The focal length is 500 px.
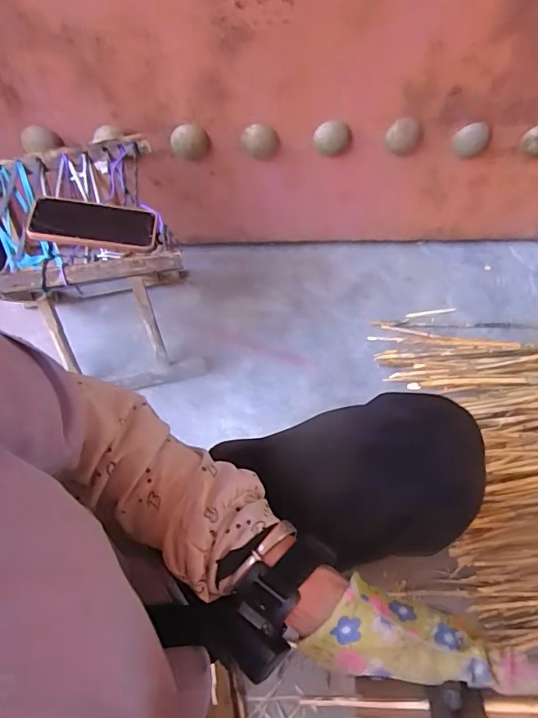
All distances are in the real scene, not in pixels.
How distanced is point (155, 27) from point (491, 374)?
29.67 inches

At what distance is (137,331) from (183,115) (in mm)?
399

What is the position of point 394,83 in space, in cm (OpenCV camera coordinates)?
(19.2, -40.8, 80.8)

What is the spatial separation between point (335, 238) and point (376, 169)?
0.185 m

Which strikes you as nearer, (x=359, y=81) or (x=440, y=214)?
(x=359, y=81)

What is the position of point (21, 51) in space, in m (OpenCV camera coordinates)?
(-0.345, -0.420, 0.757)

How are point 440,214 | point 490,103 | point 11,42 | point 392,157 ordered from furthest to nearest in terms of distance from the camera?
point 440,214
point 392,157
point 490,103
point 11,42

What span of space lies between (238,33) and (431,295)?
22.75 inches

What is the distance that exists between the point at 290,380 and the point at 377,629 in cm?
69.4

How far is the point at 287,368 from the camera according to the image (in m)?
0.966

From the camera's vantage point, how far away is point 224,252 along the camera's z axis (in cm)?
112.9

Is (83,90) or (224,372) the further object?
(224,372)

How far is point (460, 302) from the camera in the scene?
1.048m

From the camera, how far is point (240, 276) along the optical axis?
3.553 feet

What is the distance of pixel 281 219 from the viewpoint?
103.3 centimetres

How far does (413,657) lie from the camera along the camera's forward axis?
264mm

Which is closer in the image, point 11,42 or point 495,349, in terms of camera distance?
point 11,42

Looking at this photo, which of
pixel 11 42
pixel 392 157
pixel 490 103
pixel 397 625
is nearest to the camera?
pixel 397 625

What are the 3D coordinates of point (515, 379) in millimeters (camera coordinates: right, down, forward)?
(444, 44, 889)

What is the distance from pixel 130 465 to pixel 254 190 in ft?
2.465

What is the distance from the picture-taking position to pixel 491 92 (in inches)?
32.36

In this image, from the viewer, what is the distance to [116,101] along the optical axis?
2.693ft

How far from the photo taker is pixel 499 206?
3.322 ft
